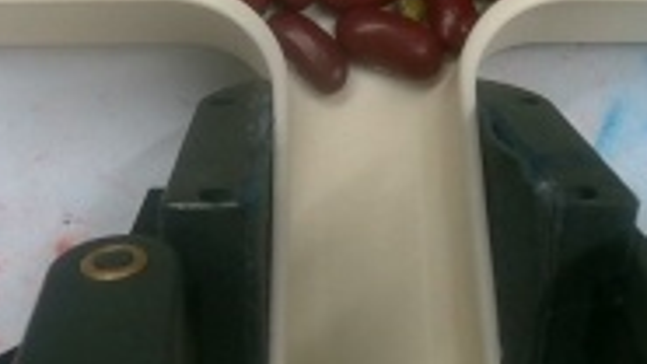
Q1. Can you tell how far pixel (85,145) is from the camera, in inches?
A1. I'd say 4 in.

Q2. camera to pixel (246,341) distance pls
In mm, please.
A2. Depth: 66 mm.

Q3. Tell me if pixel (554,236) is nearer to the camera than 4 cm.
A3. no

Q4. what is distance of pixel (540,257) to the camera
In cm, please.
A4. The camera is 7 cm from pixel (540,257).

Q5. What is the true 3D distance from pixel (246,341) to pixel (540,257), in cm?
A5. Just about 3 cm.

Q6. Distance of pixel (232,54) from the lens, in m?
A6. I'd estimate 0.11 m.

